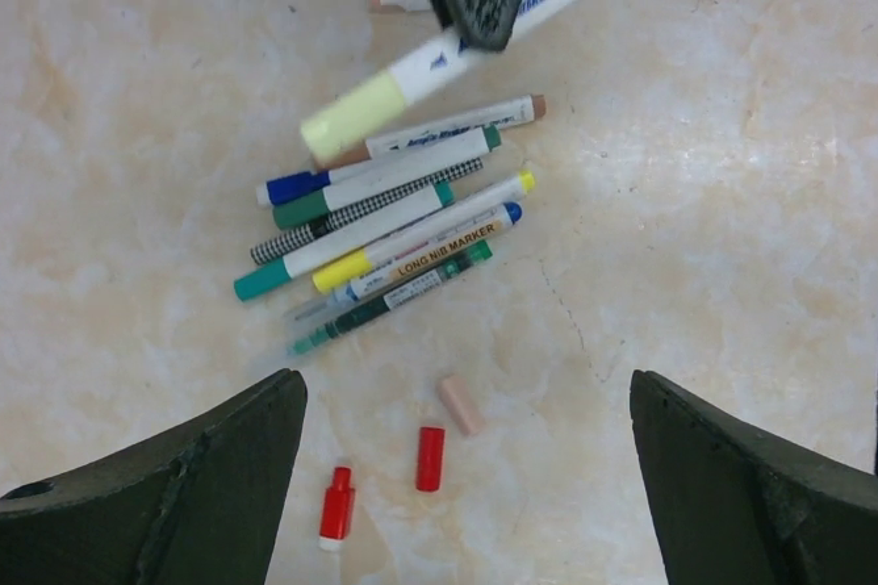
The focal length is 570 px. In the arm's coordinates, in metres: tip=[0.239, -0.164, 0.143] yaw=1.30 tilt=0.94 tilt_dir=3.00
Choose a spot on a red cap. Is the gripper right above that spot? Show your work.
Red cap: at (430, 443)
Where the gripper would land: (512, 370)
Gap right in the image: about -0.040 m
Gap up in the image: about -0.036 m
Image right, in the arm's axes = (cos(yaw), sin(yaw)) = (cos(1.30), sin(1.30)) = (0.267, 0.964)
Image up, in the arm's axes = (-sin(yaw), cos(yaw)) = (-0.964, 0.267)
Move = gap right * image right + gap up * image up = -0.040 * (0.267, 0.964) + (-0.036) * (-0.964, 0.267) = (0.024, -0.048) m
Target = tip + move = (0.239, -0.164) + (0.024, -0.048) = (0.263, -0.212) m
Distance to move = sqrt(0.024^2 + (-0.048)^2) = 0.054 m
Lined up (within 0.02 m)? 0.054 >= 0.02, so no
